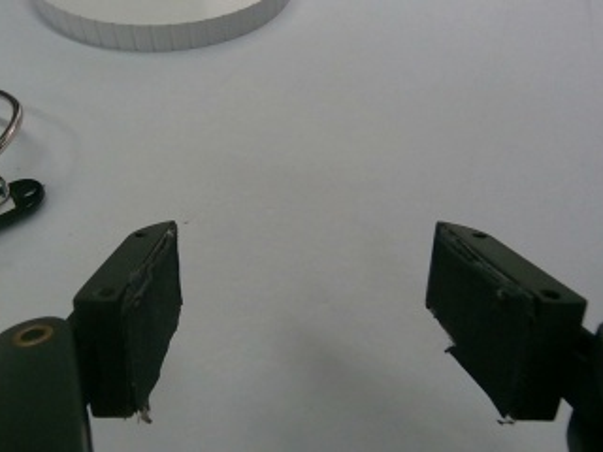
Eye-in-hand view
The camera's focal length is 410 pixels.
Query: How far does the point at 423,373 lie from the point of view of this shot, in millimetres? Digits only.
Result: 139
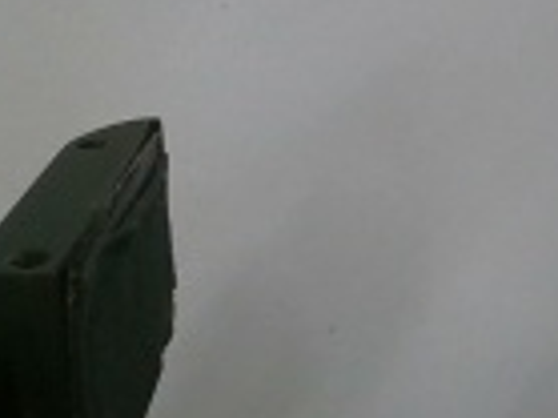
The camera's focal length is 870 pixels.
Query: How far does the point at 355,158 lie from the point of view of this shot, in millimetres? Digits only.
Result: 158
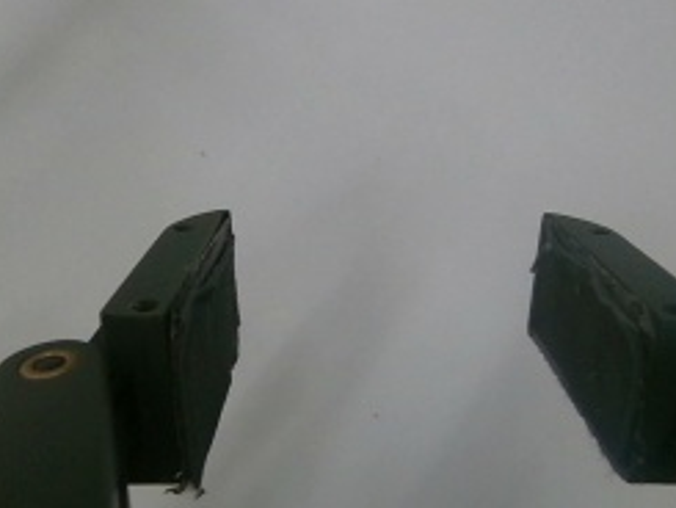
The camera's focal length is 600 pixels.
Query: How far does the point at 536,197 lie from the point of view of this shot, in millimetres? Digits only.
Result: 178
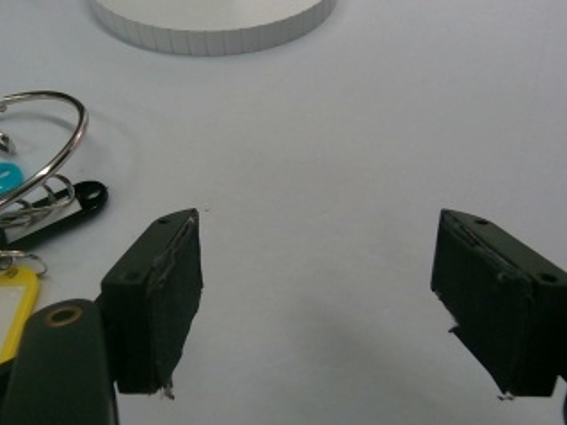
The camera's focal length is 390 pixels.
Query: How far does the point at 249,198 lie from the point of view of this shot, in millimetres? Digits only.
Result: 168
